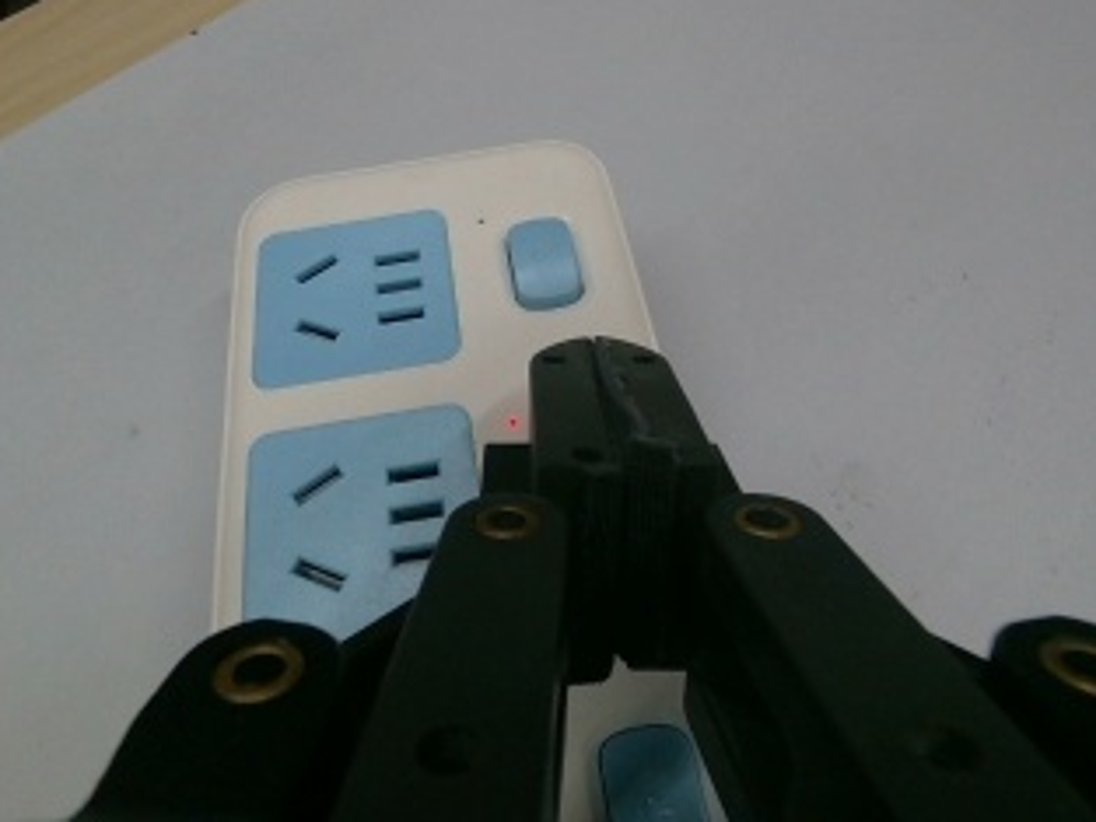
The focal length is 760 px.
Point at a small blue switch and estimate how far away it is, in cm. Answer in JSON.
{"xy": [544, 267], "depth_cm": 12.9}
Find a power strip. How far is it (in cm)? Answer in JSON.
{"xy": [327, 278], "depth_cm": 13.3}
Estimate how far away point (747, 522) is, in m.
0.07
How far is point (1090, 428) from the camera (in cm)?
13.9
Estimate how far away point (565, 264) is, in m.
0.13
